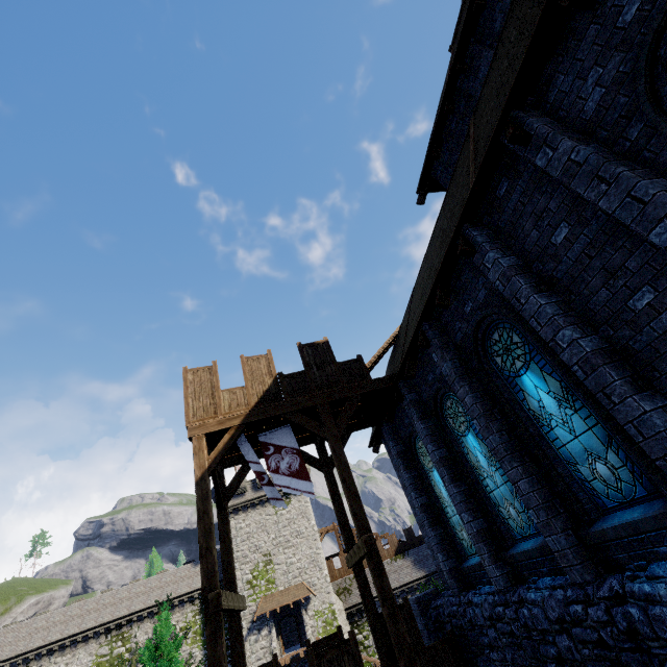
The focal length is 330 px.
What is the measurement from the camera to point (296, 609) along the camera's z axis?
34.2m

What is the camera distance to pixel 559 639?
6105 mm

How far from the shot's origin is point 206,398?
10.6m

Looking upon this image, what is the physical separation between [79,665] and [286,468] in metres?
42.5

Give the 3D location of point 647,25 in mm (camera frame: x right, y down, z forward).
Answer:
(3577, -3506, 3797)

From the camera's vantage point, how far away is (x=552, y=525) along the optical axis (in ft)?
19.8

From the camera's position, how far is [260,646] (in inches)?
1248

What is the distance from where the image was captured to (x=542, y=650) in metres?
6.53

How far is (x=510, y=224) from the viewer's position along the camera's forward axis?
6.15 m

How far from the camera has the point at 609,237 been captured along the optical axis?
181 inches

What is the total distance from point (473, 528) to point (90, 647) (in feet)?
148

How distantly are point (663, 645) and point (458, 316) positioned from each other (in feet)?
19.8

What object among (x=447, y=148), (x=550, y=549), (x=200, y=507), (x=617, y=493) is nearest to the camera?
(x=617, y=493)

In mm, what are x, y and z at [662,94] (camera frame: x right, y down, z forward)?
(3732, -2715, 3785)

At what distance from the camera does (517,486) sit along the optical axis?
6.70 metres

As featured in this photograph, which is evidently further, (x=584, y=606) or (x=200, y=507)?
(x=200, y=507)

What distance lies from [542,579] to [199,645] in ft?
136

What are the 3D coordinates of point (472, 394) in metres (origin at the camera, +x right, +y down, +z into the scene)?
(3.21, 1.40, 7.68)

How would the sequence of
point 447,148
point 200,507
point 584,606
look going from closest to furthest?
point 584,606
point 200,507
point 447,148

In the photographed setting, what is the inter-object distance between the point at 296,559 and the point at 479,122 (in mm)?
41782

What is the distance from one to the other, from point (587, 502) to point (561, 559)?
119 centimetres

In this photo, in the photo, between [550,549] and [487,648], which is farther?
[487,648]

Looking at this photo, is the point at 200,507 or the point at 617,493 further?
the point at 200,507
